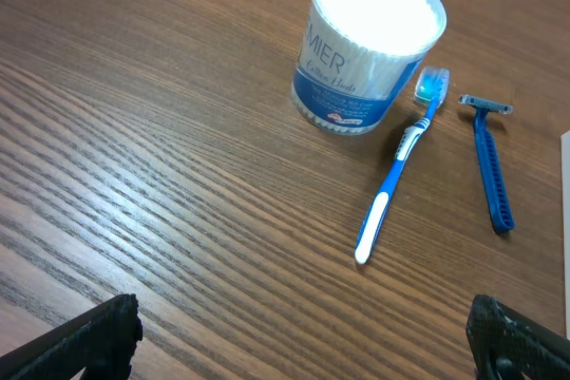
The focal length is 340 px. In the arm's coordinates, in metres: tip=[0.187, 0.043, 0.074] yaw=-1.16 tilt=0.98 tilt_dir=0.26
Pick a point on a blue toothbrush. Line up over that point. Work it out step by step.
Blue toothbrush: at (433, 80)
Where the gripper would land: (264, 341)
Error right in the picture ≈ 0.124 m
Error up in the picture ≈ 0.200 m
Picture right, in the arm's axes = (cos(yaw), sin(yaw)) = (cos(-1.16), sin(-1.16)) = (0.399, -0.917)
Picture up, in the arm's axes = (-sin(yaw), cos(yaw)) = (0.917, 0.399)
Move = error right × picture right + error up × picture up = 0.124 × (0.399, -0.917) + 0.200 × (0.917, 0.399) = (0.233, -0.034) m
Target = tip + move = (0.187, 0.043) + (0.233, -0.034) = (0.420, 0.009) m
Distance to move = √(0.233² + (-0.034)²) = 0.235 m
Lined up before moving (within 0.02 m)? 0.235 ≥ 0.02, so no
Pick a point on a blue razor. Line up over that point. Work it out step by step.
Blue razor: at (487, 106)
Where the gripper would land: (264, 341)
Error right in the picture ≈ 0.165 m
Error up in the picture ≈ 0.176 m
Picture right, in the arm's axes = (cos(yaw), sin(yaw)) = (cos(-1.16), sin(-1.16)) = (0.399, -0.917)
Picture up, in the arm's axes = (-sin(yaw), cos(yaw)) = (0.917, 0.399)
Move = error right × picture right + error up × picture up = 0.165 × (0.399, -0.917) + 0.176 × (0.917, 0.399) = (0.227, -0.081) m
Target = tip + move = (0.187, 0.043) + (0.227, -0.081) = (0.414, -0.038) m
Distance to move = √(0.227² + (-0.081)²) = 0.241 m
Lined up before moving (within 0.02 m)? 0.241 ≥ 0.02, so no
